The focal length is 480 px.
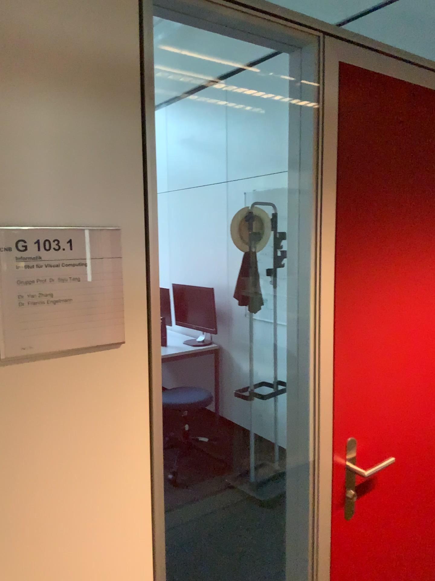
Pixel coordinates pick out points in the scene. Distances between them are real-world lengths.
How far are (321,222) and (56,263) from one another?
0.65m

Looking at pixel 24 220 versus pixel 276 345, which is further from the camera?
pixel 276 345

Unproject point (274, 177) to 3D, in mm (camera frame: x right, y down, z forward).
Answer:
(429, -796, 3584)

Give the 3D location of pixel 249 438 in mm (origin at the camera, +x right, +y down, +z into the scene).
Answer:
(271, 1275, 3992)

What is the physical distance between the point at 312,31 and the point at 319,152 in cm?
28

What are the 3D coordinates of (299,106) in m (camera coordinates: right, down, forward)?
(0.20, -0.43, 1.18)

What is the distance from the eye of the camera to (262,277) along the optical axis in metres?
3.11

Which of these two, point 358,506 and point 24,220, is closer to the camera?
point 24,220

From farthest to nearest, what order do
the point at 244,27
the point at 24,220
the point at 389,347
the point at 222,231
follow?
the point at 222,231 → the point at 389,347 → the point at 244,27 → the point at 24,220

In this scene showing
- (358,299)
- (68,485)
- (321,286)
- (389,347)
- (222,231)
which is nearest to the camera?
(68,485)

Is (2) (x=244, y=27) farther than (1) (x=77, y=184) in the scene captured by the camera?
Yes

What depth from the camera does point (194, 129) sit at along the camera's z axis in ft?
14.8

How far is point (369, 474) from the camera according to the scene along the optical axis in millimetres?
1364

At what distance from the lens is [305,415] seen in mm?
1246

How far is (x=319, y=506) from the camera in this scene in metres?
1.27

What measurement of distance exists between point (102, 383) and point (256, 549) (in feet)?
7.07

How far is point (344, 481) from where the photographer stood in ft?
4.29

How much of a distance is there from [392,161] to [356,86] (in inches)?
9.1

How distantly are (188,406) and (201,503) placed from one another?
66 cm

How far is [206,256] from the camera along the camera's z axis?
176 inches

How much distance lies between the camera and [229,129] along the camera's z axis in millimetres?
4047

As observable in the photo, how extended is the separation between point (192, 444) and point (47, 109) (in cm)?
246

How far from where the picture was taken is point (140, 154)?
89 centimetres
